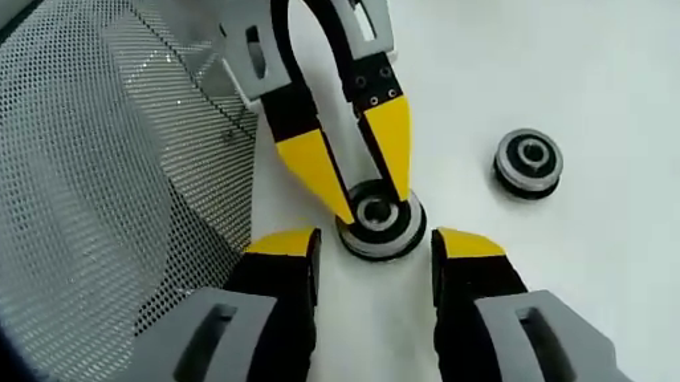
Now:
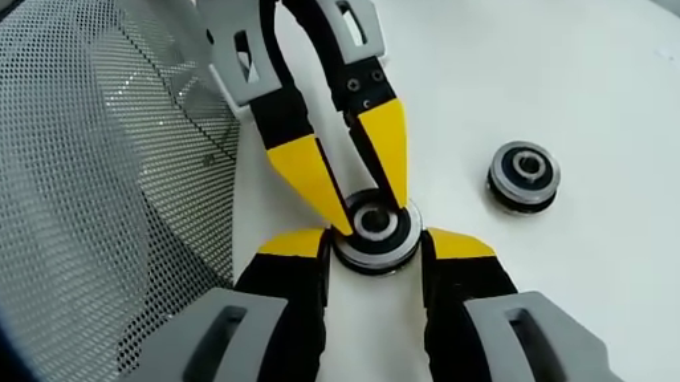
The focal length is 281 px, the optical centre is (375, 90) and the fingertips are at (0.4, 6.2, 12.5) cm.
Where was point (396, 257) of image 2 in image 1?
[397, 246]
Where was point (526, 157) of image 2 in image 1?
[531, 145]
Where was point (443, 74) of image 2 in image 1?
[454, 60]
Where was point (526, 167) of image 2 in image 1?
[531, 155]
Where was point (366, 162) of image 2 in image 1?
[372, 154]
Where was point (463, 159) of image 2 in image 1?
[470, 144]
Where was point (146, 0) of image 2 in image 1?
out of view
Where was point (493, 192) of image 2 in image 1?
[498, 179]
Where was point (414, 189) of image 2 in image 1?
[416, 181]
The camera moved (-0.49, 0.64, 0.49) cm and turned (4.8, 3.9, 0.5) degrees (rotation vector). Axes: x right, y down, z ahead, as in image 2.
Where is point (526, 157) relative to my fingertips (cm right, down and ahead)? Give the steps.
Same point in image 1: (531, 145)
Lens distortion: large, but it mostly cancels out here
With the camera's turn undone = (531, 145) rotated by (-4.8, -3.9, -0.5) degrees = (510, 166)
Disparity in x = 510 - 526 = -16 px
Pixels from centre = 510 - 375 = 135 px
Depth = (focal length × move right - pixels from centre × move ahead) / disparity = (281 × (-0.49) - 135 × 0.49) / (-16) = (-137.69 - 66.15) / (-16) = -203.84 / (-16) = 12.7 cm
Right of the camera ≈ 7.7 cm
Down from the camera ≈ 3.5 cm
Offset = (right, down, depth) - fingertips = (7.7, 3.5, 12.7) - (0.4, 6.2, 12.5) = (7.3, -2.7, 0.2) cm
Between the fingers? no
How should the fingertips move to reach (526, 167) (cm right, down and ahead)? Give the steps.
Same point in image 1: (531, 155)
Lens distortion: large, but it mostly cancels out here
With the camera's turn undone = (531, 155) rotated by (-4.8, -3.9, -0.5) degrees = (511, 176)
Disparity in x = 511 - 526 = -15 px
Pixels from centre = 511 - 375 = 136 px
Depth = (focal length × move right - pixels from centre × move ahead) / disparity = (281 × (-0.49) - 136 × 0.49) / (-15) = (-137.69 - 66.64) / (-15) = -204.33 / (-15) = 13.6 cm
Right of the camera ≈ 8.4 cm
Down from the camera ≈ 4.3 cm
Offset = (right, down, depth) - fingertips = (8.4, 4.3, 13.6) - (0.4, 6.2, 12.5) = (8.0, -1.9, 1.1) cm
Between the fingers? no
